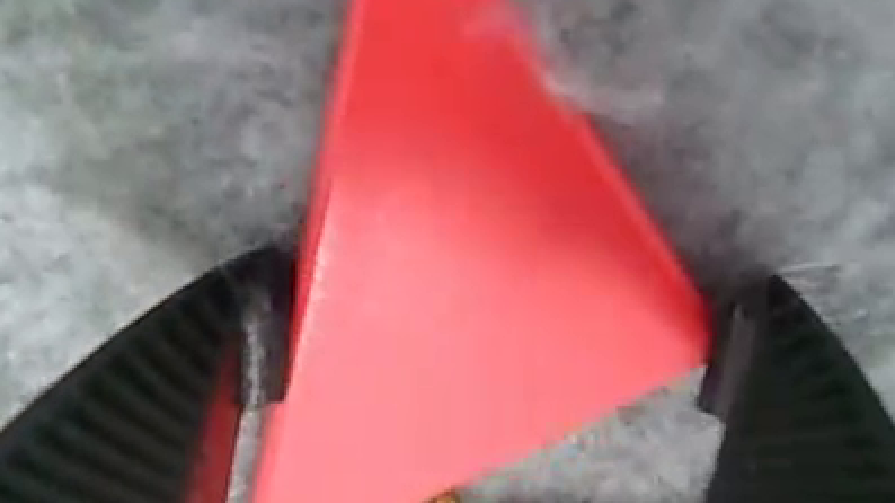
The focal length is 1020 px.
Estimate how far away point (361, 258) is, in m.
0.106
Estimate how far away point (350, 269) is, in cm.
10.7
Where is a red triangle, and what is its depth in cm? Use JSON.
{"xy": [492, 296], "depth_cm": 10.7}
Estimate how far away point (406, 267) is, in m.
0.106
